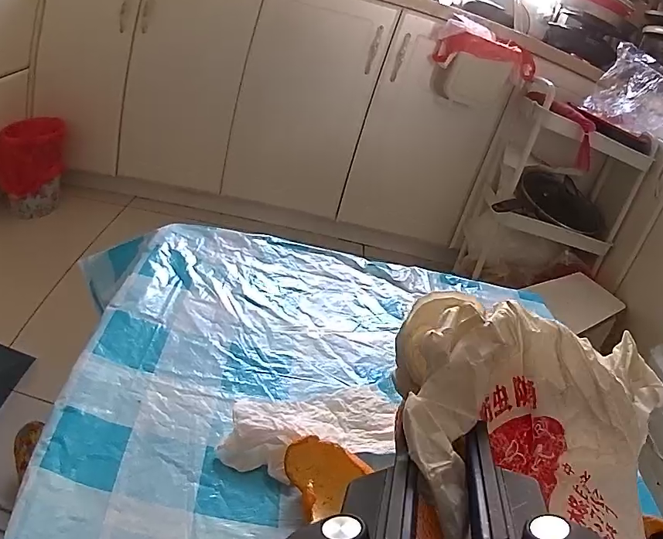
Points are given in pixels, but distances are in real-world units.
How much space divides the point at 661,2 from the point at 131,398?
6.664 feet

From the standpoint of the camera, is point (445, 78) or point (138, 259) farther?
point (445, 78)

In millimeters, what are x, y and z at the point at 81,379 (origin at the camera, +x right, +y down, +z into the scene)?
(-199, 78, 329)

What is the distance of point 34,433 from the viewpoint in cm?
60.3

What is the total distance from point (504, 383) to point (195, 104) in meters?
1.37

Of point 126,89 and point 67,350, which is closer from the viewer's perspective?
point 67,350

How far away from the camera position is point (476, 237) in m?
1.28

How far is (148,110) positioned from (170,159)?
0.562 ft

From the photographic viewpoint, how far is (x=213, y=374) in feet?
1.23

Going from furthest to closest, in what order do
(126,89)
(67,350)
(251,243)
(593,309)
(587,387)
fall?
(126,89), (593,309), (67,350), (251,243), (587,387)

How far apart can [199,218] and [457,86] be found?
837mm

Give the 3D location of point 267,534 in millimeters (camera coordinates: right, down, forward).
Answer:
(-48, 163, 265)

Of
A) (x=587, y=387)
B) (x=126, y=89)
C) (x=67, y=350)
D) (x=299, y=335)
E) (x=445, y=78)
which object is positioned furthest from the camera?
(x=126, y=89)

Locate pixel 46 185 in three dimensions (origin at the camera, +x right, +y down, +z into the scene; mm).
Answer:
(-876, -267, 1242)

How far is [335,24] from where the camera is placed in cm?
117.8

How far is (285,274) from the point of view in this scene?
51.9 centimetres

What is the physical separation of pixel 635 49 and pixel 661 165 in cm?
33.2

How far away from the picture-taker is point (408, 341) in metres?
0.13

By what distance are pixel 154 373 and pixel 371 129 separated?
1.10 m

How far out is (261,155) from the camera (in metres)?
1.38

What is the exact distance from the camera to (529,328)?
132mm

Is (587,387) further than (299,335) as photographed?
No

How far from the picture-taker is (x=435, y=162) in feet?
4.42
